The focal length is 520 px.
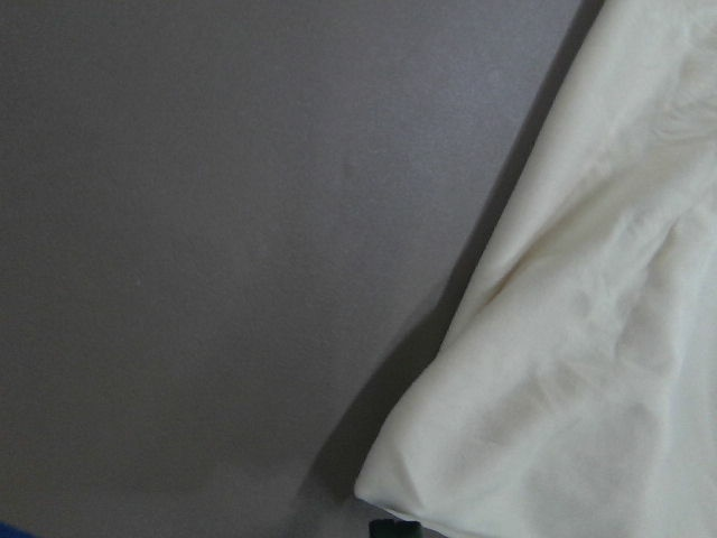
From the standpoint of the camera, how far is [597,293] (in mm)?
183

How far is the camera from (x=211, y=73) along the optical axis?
137mm

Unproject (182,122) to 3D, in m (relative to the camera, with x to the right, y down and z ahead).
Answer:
(-0.046, -0.039, 0.135)

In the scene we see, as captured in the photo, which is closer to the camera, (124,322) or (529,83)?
(124,322)

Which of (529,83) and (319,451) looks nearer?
(319,451)

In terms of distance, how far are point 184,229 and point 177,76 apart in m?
0.039

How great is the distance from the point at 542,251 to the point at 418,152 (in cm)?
5.6

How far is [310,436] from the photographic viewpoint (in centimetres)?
15.9

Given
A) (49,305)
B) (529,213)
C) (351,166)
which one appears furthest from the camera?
(529,213)

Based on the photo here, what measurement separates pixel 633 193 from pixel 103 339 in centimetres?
18.4

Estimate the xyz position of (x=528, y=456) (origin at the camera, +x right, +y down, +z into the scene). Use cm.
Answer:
(5.6, 6.1, 17.2)

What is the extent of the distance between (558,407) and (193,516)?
11.9 centimetres

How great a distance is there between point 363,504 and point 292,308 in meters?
0.070

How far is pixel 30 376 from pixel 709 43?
0.284 meters

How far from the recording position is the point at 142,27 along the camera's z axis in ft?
0.422

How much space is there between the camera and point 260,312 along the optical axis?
14.9 centimetres

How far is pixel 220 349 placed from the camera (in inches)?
5.66

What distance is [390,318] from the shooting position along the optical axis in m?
0.169

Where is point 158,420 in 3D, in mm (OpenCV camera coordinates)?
(-53, 39, 138)

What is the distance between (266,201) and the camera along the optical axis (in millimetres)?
147

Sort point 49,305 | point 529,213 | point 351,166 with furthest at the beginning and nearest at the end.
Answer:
point 529,213, point 351,166, point 49,305

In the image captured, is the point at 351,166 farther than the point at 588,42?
No

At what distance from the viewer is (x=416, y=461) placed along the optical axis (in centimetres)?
15.3
